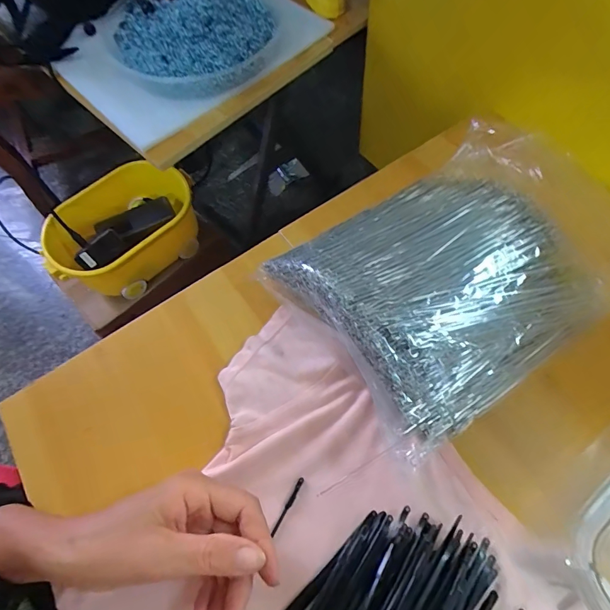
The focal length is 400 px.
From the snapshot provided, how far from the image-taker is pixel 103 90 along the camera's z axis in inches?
21.17

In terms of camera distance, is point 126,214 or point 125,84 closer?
point 125,84

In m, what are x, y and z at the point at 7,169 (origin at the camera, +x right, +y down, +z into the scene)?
(-0.681, -0.311, 0.922)

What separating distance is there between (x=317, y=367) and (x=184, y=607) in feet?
0.63

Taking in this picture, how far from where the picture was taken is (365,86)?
24.82 inches

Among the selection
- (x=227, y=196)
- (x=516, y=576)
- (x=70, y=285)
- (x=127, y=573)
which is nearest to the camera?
(x=127, y=573)

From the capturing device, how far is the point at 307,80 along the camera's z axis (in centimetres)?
114.2

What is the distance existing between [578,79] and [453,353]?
24.05 inches

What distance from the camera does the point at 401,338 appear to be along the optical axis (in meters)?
0.28

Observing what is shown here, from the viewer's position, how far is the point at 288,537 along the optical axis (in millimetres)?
288

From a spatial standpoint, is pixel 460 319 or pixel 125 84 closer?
pixel 460 319

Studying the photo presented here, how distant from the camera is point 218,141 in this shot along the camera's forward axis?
4.173 feet

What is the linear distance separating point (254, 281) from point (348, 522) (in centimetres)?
21.4

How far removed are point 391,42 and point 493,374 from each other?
49.8 centimetres

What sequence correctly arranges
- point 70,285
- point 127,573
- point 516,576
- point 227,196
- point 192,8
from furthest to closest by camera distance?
point 227,196, point 70,285, point 192,8, point 516,576, point 127,573

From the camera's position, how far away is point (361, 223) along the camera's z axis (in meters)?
0.34

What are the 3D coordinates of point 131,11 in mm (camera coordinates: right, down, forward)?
(-225, -382, 522)

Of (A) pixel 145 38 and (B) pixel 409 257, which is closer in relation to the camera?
(B) pixel 409 257

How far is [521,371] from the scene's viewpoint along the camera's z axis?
30.4 cm

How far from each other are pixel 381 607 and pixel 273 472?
4.29 inches

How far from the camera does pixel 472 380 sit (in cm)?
28.8

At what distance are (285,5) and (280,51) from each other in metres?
0.06

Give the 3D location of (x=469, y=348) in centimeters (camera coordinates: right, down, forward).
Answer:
(11.8, 3.1, 28.8)
